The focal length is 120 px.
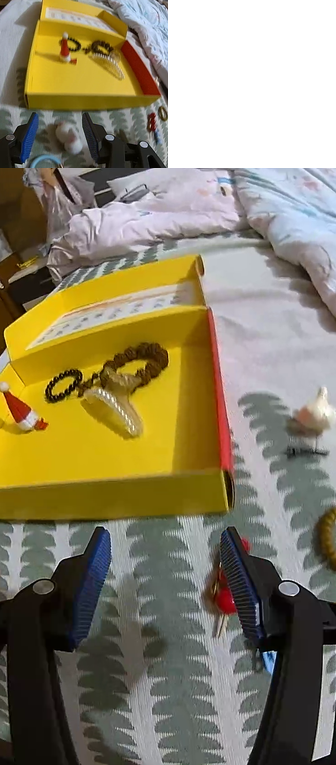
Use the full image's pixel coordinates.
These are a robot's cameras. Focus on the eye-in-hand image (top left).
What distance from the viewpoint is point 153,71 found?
49.9 cm

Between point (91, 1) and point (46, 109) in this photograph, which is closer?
point (46, 109)

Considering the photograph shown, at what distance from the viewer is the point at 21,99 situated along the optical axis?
208 mm

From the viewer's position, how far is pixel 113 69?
1.132 feet

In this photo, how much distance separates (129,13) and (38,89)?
0.820 metres

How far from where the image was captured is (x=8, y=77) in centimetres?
21.9

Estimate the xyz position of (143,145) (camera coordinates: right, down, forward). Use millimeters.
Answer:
(46, 44, 72)

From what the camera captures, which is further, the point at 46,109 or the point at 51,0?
the point at 51,0

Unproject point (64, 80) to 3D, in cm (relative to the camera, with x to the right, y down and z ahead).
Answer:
(-4.4, -0.8, 27.0)

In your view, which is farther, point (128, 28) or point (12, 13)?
point (128, 28)

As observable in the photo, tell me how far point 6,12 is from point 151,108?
0.668m

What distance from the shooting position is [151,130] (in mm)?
291

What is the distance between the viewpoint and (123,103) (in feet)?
0.846

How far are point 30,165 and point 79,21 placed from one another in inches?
17.22

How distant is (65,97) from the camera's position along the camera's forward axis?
19.3 cm

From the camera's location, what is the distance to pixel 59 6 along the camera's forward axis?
489 millimetres

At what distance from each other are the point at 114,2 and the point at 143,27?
15.69 inches
